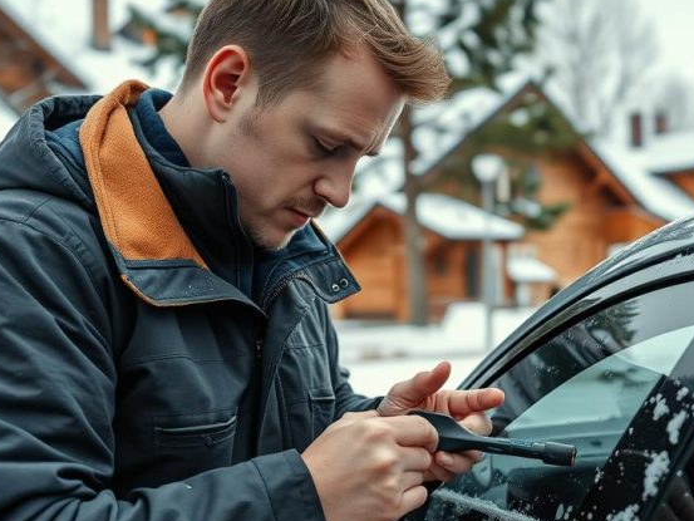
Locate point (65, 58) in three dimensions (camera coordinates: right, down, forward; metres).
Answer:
(-6.85, -4.94, 24.31)

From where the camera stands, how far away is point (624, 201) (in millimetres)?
29147

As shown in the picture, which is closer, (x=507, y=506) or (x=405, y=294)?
(x=507, y=506)

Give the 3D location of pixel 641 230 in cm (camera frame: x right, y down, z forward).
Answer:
(921, -95, 2926)

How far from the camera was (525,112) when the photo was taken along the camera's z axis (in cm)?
2038

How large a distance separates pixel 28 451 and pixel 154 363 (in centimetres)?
26

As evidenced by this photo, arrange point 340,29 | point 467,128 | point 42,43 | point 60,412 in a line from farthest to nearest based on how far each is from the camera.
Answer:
point 42,43 → point 467,128 → point 340,29 → point 60,412

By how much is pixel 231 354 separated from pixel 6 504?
0.47m

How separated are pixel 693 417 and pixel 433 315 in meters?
24.6

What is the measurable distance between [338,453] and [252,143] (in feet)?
1.82

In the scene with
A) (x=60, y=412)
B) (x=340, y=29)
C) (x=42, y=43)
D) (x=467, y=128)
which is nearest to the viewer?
(x=60, y=412)

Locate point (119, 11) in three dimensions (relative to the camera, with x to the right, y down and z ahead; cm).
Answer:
(-657, -722, 2880)

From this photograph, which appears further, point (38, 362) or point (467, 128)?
point (467, 128)

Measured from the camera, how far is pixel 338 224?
82.3 feet

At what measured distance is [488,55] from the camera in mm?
18543

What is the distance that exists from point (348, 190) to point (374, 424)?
1.54ft

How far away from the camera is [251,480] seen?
1210mm

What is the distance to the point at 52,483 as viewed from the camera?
44.7 inches

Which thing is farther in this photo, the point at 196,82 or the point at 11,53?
the point at 11,53

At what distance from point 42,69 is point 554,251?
608 inches

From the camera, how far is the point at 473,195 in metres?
21.0

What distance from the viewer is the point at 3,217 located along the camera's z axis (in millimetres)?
1349

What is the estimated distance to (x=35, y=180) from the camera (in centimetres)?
145
